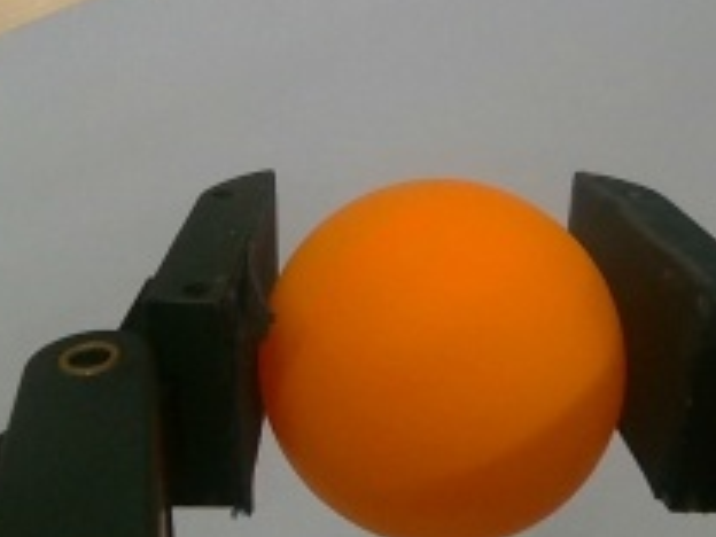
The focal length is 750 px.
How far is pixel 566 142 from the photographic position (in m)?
0.289

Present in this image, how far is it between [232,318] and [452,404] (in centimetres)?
2.5

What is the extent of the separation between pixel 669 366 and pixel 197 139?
0.716 feet

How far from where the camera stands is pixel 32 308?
23.3 cm

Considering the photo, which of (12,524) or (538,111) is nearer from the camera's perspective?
(12,524)

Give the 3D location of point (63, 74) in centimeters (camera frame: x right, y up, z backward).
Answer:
(-11.2, 7.4, -27.8)

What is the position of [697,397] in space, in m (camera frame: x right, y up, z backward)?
(0.035, -0.013, -0.078)

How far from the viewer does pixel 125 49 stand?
0.942ft

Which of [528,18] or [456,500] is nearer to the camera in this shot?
[456,500]

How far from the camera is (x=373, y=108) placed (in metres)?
0.287

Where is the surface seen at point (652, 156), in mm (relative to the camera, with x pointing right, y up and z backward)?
(114, 44, -289)

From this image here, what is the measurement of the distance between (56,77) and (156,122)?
4.4cm

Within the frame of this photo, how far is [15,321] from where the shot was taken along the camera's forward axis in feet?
0.756

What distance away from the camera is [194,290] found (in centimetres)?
8.0

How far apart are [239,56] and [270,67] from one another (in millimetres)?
13

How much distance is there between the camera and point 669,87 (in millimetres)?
309

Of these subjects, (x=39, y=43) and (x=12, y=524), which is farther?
(x=39, y=43)

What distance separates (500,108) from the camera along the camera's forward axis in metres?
0.294

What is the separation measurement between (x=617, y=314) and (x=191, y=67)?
233 millimetres

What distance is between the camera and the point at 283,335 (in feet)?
0.289

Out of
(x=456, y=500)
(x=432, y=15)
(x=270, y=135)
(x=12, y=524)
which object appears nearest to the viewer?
(x=12, y=524)

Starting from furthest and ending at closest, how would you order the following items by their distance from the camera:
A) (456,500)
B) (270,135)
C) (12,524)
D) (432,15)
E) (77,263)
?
(432,15) → (270,135) → (77,263) → (456,500) → (12,524)
